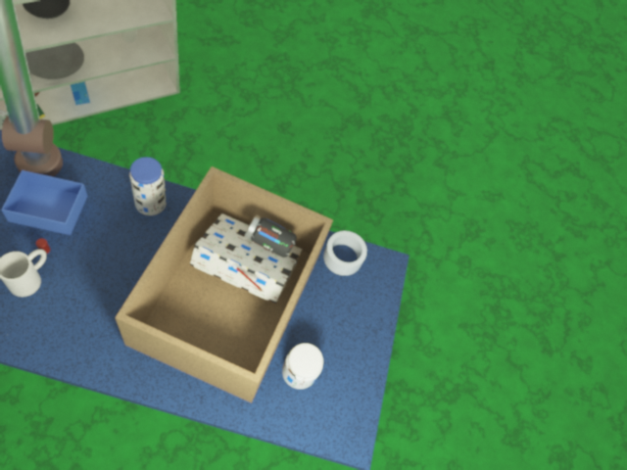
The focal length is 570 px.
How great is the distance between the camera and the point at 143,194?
1.305 m

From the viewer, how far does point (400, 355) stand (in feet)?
7.668

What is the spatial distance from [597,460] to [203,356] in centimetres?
190.9

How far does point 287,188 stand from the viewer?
2634mm

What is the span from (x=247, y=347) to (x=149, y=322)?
223 millimetres

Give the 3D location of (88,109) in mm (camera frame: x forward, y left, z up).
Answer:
(2638, 1040, 582)

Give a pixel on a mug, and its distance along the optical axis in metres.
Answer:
[17, 268], 1.257 metres

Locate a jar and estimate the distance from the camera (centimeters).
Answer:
(302, 365), 118.2 centimeters

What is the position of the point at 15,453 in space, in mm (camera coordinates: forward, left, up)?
(1932, 1010, -742)

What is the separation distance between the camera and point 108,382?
3.912 feet

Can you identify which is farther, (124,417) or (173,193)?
(124,417)

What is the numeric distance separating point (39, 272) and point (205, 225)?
0.384 m

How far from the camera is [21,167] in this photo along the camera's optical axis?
1.356m

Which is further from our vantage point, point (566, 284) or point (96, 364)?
point (566, 284)

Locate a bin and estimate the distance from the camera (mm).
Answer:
[45,203], 1359 mm

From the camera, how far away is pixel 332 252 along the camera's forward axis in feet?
4.519

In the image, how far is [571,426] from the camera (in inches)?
91.30

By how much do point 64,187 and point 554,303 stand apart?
2128 millimetres

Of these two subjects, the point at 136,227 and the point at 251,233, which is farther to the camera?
the point at 136,227

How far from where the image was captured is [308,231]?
1.332 meters
